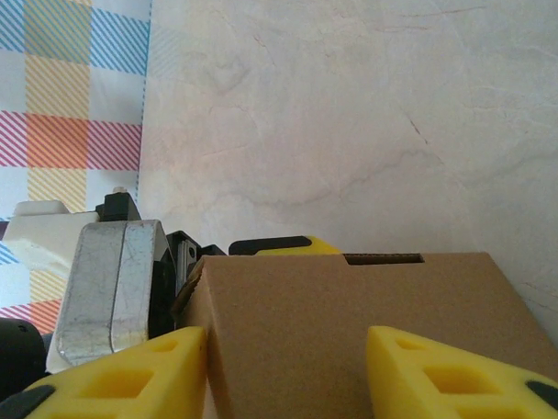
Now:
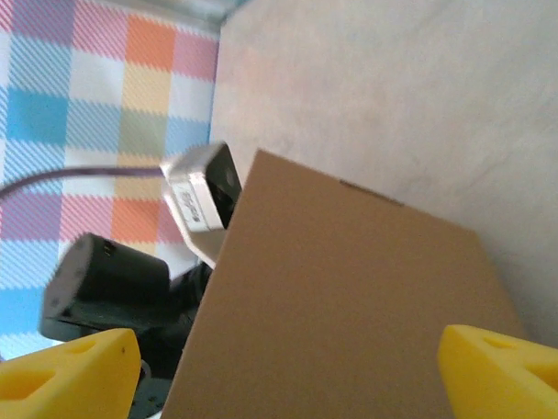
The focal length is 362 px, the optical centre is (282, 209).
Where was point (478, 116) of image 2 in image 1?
[524, 74]
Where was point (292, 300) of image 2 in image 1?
moved
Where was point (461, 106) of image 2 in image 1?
[498, 53]
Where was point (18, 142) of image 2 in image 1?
out of view
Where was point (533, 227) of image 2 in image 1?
out of view
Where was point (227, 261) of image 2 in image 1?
moved
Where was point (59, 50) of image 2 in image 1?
out of view
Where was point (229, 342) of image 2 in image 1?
on the gripper
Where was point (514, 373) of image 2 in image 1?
on the gripper
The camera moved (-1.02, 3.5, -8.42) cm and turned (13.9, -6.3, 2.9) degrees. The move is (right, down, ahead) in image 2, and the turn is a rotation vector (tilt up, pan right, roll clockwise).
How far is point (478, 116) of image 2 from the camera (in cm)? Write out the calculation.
Same point in image 1: (524, 74)
Lens distortion: small
Corrected for the turn = (524, 74) rotated by (-13.9, 6.3, -2.9) degrees = (563, 148)
Disparity in x = 563 - 478 = 85 px
Pixels from centre = 563 - 282 = 281 px
Depth = (focal length * move right - pixels from centre * move ahead) / disparity = (362 * (-1.02) - 281 * (-8.42)) / 85 = (-369.24 - (-2366.02)) / 85 = 1996.78 / 85 = 23.5 cm
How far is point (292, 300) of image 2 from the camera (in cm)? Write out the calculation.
Same point in image 1: it moved, so can't triangulate
Depth by eye: about 13.1 cm
